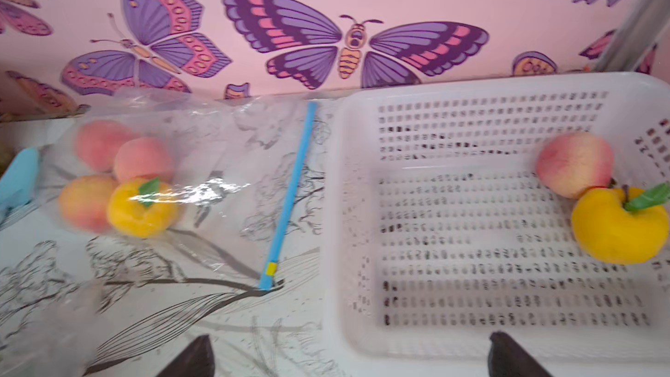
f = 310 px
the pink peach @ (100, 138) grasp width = 0.058 meters
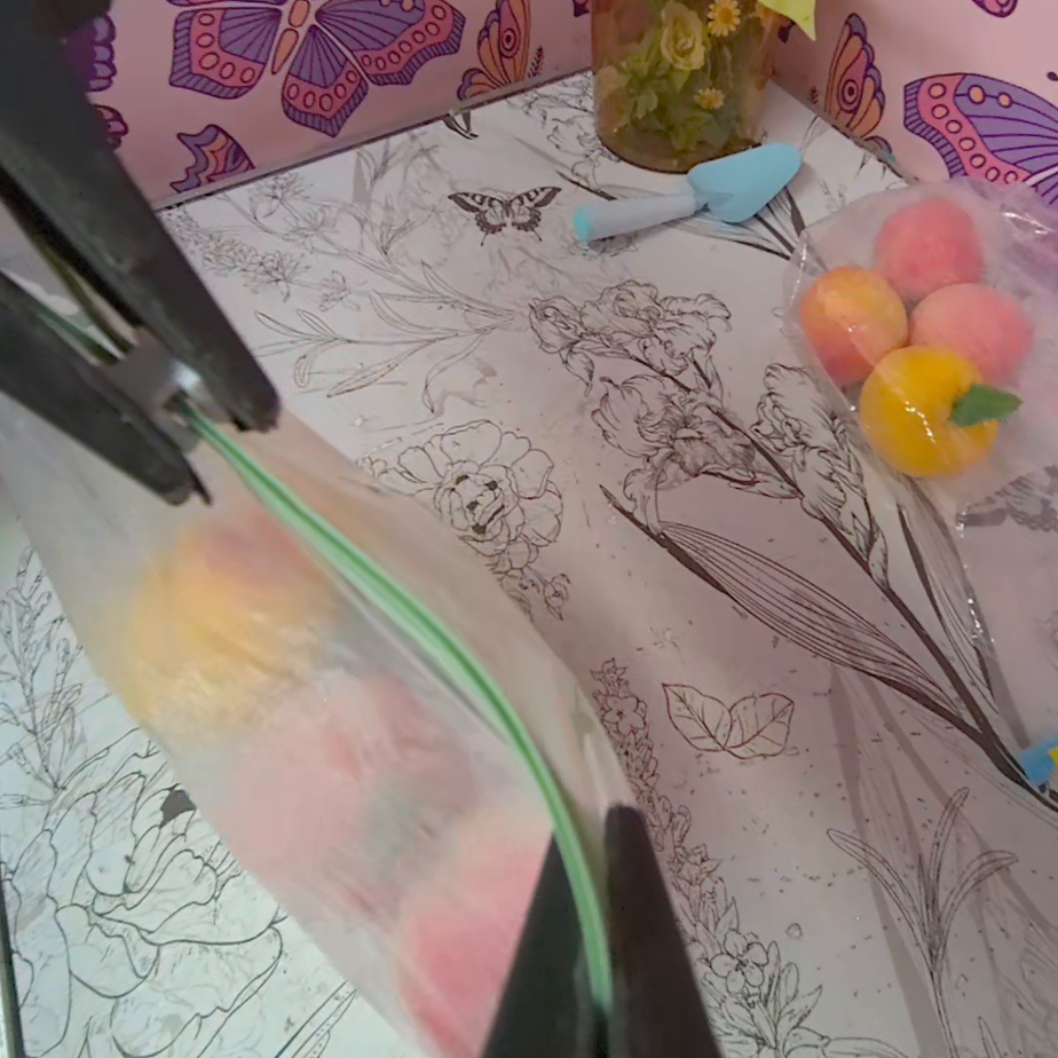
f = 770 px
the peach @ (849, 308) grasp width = 0.059 meters
